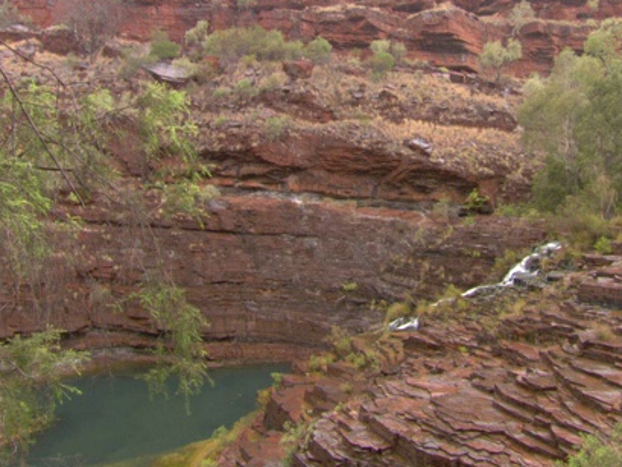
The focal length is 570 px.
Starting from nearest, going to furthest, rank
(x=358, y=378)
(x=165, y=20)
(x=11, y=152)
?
(x=11, y=152), (x=358, y=378), (x=165, y=20)

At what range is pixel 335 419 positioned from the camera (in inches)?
274

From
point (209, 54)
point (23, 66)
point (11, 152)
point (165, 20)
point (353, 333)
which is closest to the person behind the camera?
point (11, 152)

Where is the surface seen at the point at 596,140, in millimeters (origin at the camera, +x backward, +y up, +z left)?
(-13999, 2221, -6804)

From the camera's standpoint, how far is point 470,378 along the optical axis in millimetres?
7485

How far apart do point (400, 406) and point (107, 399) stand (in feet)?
29.3

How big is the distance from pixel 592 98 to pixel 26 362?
14.2 meters

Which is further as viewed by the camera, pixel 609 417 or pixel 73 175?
pixel 609 417

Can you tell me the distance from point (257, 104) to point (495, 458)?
17702mm

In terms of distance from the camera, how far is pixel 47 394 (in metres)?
3.48

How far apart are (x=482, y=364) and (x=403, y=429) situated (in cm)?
236

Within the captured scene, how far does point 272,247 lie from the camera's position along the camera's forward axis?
1693 cm

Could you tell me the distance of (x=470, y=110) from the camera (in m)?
23.1

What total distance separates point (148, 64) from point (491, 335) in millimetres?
20179

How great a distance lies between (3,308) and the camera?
303cm

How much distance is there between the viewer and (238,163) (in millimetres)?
18822

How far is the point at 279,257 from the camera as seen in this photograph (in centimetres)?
1688

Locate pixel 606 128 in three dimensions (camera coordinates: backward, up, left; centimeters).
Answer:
(-1368, 245, -686)

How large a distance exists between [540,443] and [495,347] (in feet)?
10.3

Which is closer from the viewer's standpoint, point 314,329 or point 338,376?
point 338,376

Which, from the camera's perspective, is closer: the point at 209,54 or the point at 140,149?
the point at 140,149

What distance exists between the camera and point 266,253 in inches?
666

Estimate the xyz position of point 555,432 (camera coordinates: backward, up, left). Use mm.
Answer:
(-5359, -1823, -2231)
